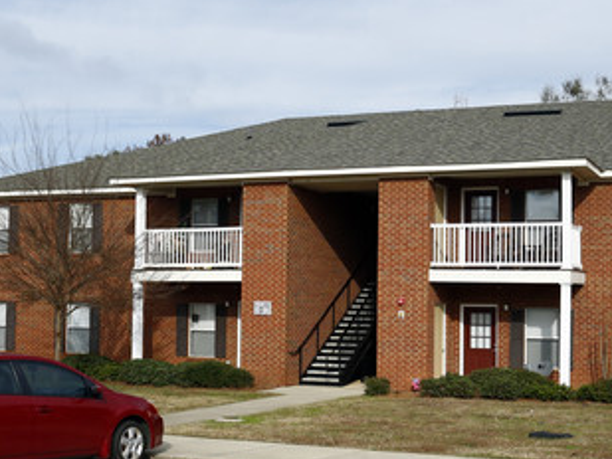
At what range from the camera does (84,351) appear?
3026 centimetres

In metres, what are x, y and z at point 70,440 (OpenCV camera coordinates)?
(-2.75, 2.49, 12.89)

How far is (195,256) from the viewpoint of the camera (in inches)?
1088

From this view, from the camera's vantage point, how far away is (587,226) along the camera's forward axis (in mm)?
24864

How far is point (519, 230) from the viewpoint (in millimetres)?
24541

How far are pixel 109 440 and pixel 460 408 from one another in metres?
9.10

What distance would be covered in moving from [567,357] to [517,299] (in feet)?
8.73

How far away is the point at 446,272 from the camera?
2444cm

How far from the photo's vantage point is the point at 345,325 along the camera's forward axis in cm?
2813

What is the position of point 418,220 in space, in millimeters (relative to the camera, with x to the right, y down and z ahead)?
(2664, -209, 24750)

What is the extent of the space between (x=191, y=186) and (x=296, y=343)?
17.2ft

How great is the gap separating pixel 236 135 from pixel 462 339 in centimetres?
988

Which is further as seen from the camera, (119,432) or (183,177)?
(183,177)

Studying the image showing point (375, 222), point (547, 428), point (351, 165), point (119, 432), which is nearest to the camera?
point (119, 432)

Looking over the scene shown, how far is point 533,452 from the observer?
13933 millimetres

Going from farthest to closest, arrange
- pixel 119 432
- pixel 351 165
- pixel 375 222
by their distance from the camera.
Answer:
pixel 375 222 > pixel 351 165 > pixel 119 432

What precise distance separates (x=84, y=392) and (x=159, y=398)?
31.7ft

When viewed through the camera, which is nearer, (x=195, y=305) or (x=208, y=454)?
(x=208, y=454)

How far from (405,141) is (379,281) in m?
4.23

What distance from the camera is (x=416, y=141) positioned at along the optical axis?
2707 cm

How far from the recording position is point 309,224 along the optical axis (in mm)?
27501

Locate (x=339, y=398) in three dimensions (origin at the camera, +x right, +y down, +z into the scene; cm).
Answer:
(75, 370, 2315)

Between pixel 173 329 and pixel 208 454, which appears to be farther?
pixel 173 329
